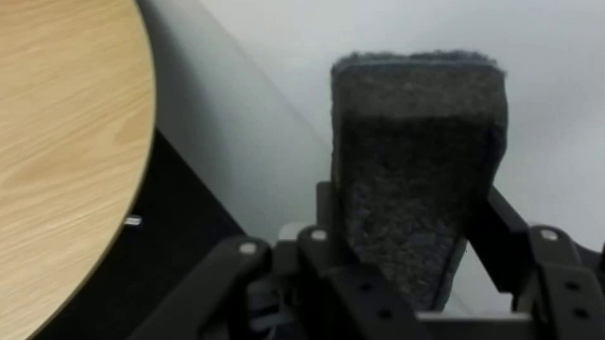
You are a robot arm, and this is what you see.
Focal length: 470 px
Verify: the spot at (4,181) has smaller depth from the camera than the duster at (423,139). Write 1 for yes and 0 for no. 0
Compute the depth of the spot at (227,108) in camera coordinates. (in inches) ~28.2 in.
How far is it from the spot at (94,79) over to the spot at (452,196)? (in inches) ~21.9 in.
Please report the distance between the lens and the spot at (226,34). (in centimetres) ~55.1 cm.
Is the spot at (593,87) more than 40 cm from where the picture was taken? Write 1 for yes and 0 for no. 0
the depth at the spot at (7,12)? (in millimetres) ~585 mm.
